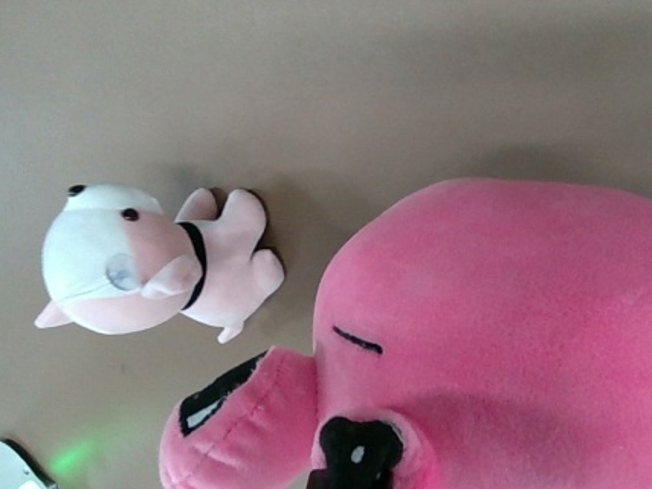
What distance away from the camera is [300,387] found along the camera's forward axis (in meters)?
0.21

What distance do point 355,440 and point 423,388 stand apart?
37 mm

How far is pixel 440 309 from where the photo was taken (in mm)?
190

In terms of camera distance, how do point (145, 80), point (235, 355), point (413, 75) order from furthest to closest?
1. point (235, 355)
2. point (145, 80)
3. point (413, 75)

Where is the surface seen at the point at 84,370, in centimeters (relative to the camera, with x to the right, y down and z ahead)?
(-32.9, 17.4, 83.6)

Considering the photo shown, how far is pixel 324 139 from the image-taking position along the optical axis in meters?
0.47

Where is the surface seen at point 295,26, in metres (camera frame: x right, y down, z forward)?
(-0.021, -0.159, 0.451)

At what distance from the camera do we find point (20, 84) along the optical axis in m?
0.67

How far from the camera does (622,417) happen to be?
0.550 ft

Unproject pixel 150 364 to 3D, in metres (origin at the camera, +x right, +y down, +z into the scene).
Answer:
(-0.212, 0.147, 0.735)

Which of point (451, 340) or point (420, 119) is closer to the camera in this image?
point (451, 340)

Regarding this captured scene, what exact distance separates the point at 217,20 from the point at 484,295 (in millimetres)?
384

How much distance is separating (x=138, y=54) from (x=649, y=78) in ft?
1.39

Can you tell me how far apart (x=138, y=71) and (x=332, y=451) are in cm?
49.4

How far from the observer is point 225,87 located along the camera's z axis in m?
0.51

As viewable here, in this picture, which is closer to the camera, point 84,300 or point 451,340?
point 451,340

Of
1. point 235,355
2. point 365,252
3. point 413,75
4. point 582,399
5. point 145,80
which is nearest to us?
point 582,399

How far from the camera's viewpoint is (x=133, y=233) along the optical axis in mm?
432

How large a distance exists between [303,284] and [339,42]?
212 millimetres

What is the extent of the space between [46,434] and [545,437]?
3.323 feet

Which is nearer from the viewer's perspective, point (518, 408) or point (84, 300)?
point (518, 408)

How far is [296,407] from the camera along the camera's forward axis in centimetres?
20.4

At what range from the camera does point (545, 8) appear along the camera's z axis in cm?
34.6
